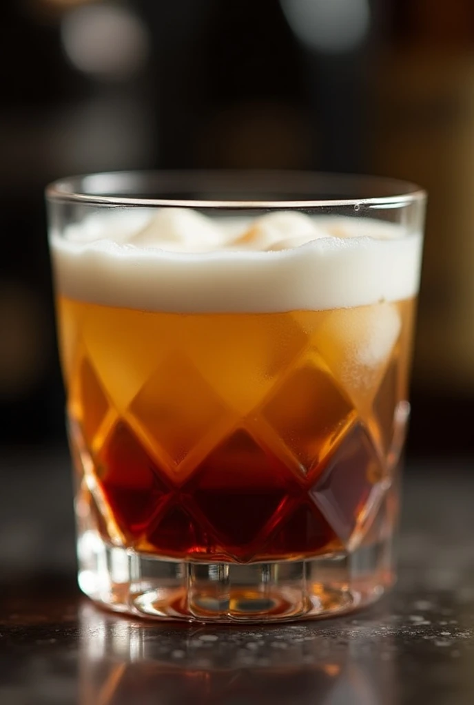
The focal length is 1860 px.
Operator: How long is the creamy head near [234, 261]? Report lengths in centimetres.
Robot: 7.9cm.
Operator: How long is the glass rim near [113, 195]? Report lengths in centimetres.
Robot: 9.1cm.
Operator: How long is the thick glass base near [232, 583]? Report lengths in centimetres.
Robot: 6.8cm.
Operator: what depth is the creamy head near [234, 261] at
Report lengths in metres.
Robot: 0.398m.
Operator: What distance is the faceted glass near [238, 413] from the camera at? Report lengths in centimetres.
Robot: 40.2cm.
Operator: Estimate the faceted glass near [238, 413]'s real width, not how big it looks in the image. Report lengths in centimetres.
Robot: 7.4cm.
